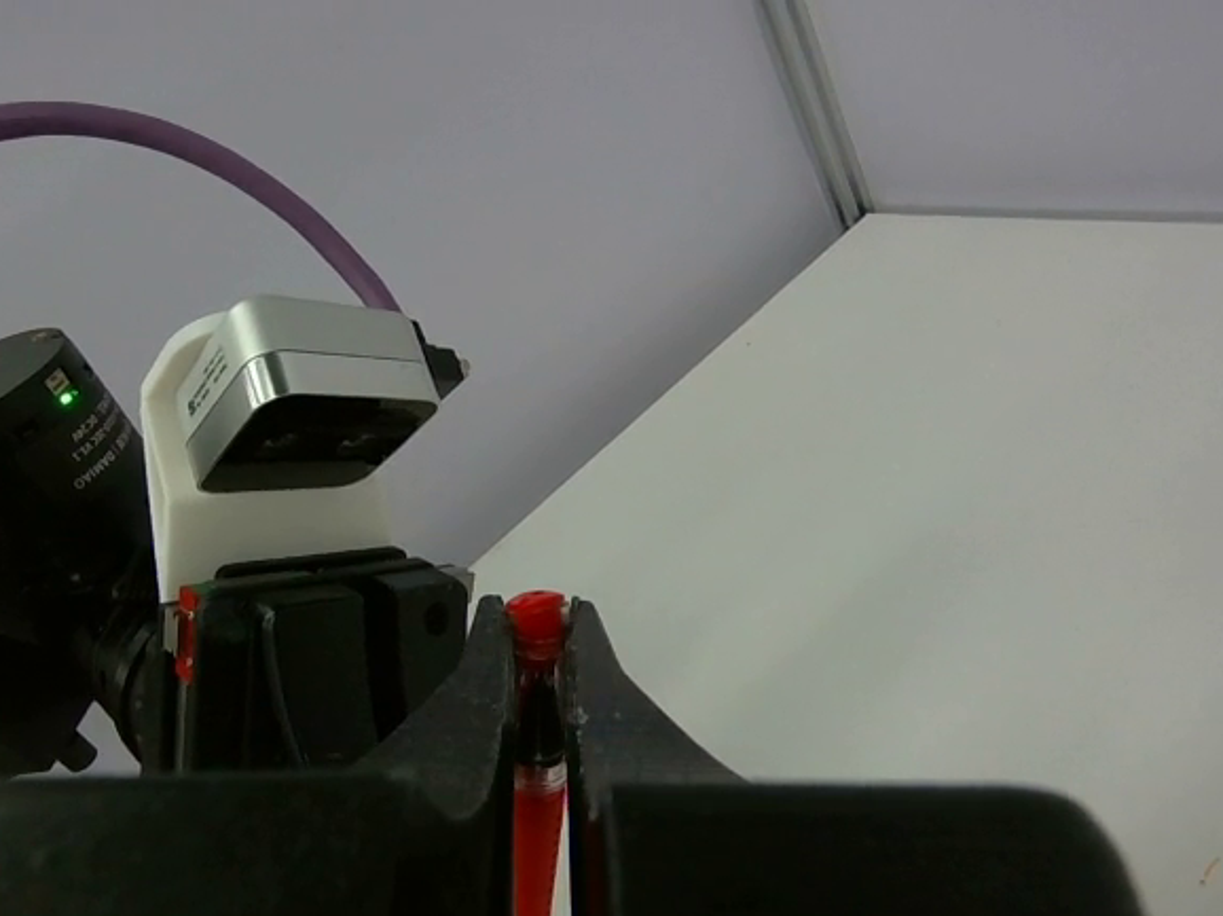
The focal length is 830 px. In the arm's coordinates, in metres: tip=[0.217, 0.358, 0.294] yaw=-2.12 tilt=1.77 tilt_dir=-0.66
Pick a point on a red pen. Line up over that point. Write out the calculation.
Red pen: at (534, 612)
Where the gripper would land: below the picture
Offset right in the picture ≈ 0.006 m
Offset up in the picture ≈ -0.012 m (as if seen from straight overhead; perspective puts the point's pixel above the landing spot)
Picture right, in the arm's axes = (cos(yaw), sin(yaw)) = (cos(-2.12), sin(-2.12)) = (-0.522, -0.853)
Picture up, in the arm's axes = (-sin(yaw), cos(yaw)) = (0.853, -0.522)
Move = offset right * picture right + offset up * picture up = 0.006 * (-0.522, -0.853) + (-0.012) * (0.853, -0.522) = (-0.013, 0.001) m
Target = tip + move = (0.217, 0.358) + (-0.013, 0.001) = (0.204, 0.359) m
Distance to move = sqrt((-0.013)^2 + 0.001^2) = 0.013 m
Lined up before the move (within 0.02 m)? 0.013 < 0.02, so yes
